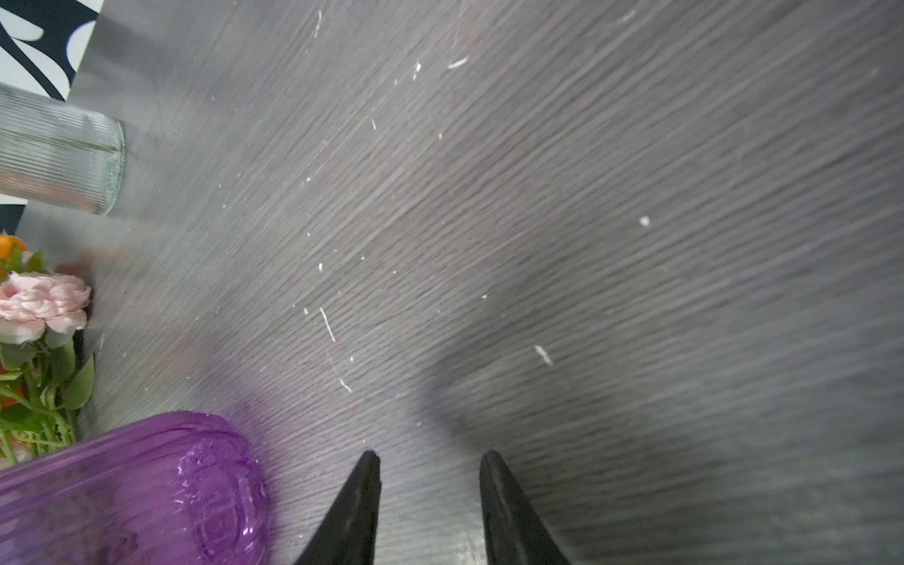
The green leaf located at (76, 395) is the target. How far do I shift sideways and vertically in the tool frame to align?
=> Left 34.5 centimetres, then down 13.9 centimetres
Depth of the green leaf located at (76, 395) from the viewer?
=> About 30.5 centimetres
